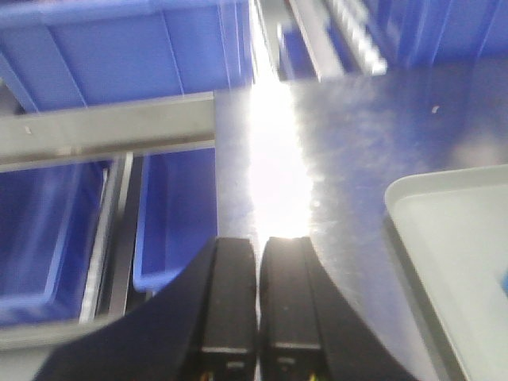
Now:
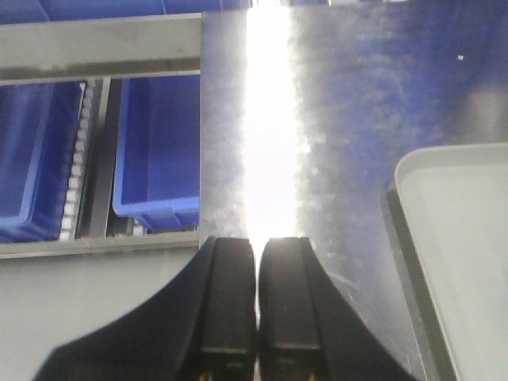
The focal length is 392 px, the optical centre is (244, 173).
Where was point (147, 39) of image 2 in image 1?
[167, 117]
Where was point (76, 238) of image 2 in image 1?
[96, 316]
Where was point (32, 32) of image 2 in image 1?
[71, 117]
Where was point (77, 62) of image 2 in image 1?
[107, 141]
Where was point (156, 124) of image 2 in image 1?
[173, 203]
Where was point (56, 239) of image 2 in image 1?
[76, 319]
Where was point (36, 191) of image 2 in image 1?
[60, 269]
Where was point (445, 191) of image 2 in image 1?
[433, 211]
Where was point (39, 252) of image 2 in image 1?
[58, 335]
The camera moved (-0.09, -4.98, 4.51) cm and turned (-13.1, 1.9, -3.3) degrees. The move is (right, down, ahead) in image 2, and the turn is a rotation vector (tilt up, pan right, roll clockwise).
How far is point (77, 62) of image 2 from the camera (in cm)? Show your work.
Same point in image 1: (107, 141)
Lens distortion: small
Corrected for the turn = (107, 141) rotated by (13.1, -1.9, 3.3) degrees = (90, 37)
Parallax in y = 37 - 62 = -25 px
Pixels from centre = 37 - 173 = -136 px
Depth = (focal length * move down - pixels from centre * move ahead) / parallax = (392 * (-4.98) - (-136) * 4.51) / (-25) = (-1952.16 - (-613.36)) / (-25) = -1338.8 / (-25) = 53.6 cm
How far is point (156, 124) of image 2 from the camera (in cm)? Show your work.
Same point in image 1: (173, 203)
Lens distortion: small
Corrected for the turn = (173, 203) rotated by (13.1, -1.9, 3.3) degrees = (160, 108)
Parallax in y = 108 - 124 = -16 px
Pixels from centre = 108 - 173 = -65 px
Depth = (focal length * move down - pixels from centre * move ahead) / parallax = (392 * (-4.98) - (-65) * 4.51) / (-16) = (-1952.16 - (-293.15)) / (-16) = -1659.01 / (-16) = 103.7 cm
